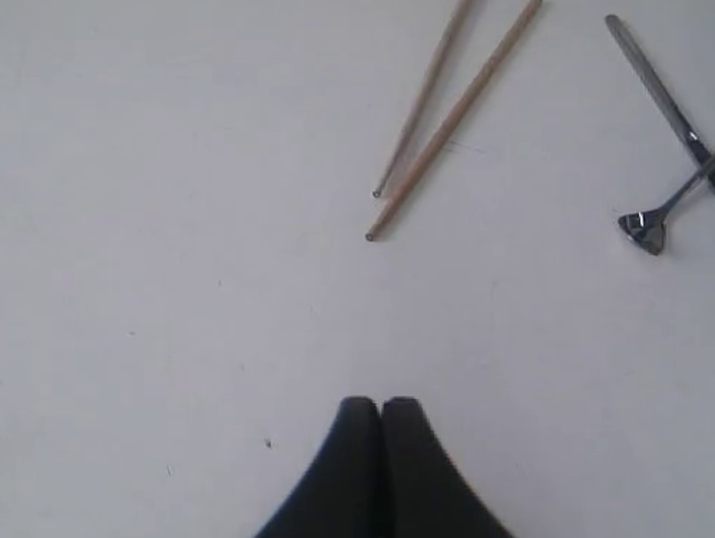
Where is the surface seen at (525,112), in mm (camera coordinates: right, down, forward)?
(102, -95, 428)

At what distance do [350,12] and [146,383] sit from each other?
27.1 cm

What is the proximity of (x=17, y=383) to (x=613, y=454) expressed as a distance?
262 mm

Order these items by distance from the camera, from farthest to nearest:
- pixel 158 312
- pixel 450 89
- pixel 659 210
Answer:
1. pixel 450 89
2. pixel 659 210
3. pixel 158 312

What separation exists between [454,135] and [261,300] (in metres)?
0.157

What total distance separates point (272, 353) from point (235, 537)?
0.261 feet

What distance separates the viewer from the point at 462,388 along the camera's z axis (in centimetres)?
32.9

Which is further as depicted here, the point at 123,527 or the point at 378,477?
the point at 123,527

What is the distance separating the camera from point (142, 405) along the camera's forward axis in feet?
0.999

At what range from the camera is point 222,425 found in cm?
30.5

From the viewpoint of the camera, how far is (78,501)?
282 mm

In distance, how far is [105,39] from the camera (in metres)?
0.410

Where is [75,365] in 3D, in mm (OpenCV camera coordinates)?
(-122, 41, 310)

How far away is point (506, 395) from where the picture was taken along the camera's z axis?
0.330 meters

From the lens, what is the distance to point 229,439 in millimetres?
302

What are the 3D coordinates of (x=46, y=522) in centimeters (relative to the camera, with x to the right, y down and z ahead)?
(-11.9, 9.7, 27.7)

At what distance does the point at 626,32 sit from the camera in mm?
480

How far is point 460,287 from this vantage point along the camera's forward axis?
1.174 ft

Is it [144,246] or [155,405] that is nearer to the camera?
[155,405]

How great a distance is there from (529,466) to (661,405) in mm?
76

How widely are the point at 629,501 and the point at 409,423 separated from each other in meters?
0.246

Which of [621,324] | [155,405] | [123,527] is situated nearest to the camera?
[123,527]

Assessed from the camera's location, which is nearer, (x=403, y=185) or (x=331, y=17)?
(x=403, y=185)
